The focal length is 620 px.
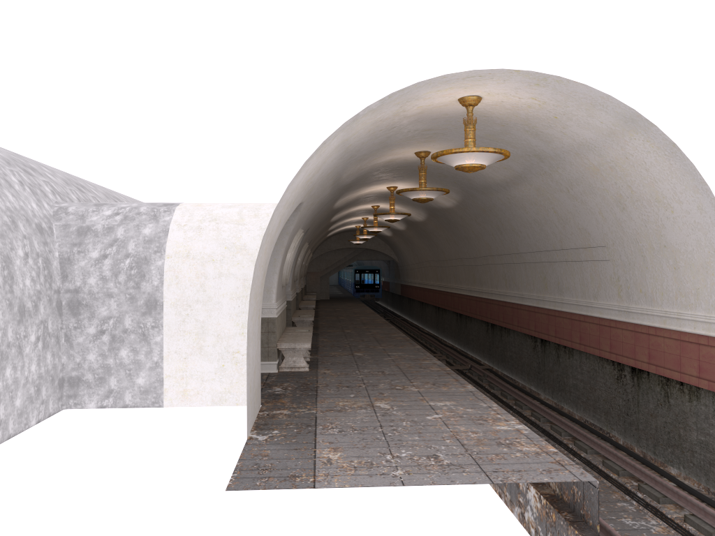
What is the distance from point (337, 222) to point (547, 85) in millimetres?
17642

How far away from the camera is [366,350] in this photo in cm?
1383

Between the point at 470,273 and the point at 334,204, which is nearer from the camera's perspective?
the point at 334,204

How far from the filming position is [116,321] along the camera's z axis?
8.16 m

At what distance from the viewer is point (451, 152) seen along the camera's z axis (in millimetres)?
7585

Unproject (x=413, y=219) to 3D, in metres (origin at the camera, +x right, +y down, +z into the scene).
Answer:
(2.04, -1.76, 22.46)

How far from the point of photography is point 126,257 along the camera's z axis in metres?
8.26

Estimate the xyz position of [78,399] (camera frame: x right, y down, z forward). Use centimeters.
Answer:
(-366, 173, 812)

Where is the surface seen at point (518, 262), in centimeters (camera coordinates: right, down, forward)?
(380, -12, 1464)

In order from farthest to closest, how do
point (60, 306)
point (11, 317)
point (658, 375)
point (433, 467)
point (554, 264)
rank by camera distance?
point (554, 264) → point (658, 375) → point (60, 306) → point (11, 317) → point (433, 467)

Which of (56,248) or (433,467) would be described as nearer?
(433,467)

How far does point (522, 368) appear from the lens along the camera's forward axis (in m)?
15.0

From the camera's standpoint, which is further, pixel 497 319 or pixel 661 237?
pixel 497 319

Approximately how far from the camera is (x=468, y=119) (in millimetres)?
7957

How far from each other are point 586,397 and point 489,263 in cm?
621

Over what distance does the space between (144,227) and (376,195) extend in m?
10.3

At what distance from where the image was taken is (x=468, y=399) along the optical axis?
8.60m

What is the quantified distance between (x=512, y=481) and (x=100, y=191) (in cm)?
1036

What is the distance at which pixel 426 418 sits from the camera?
7.52 meters

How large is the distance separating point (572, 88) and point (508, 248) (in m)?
8.18

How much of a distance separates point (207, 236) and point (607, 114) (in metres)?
5.34

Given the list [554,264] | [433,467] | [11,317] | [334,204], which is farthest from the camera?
[334,204]

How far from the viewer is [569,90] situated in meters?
7.15
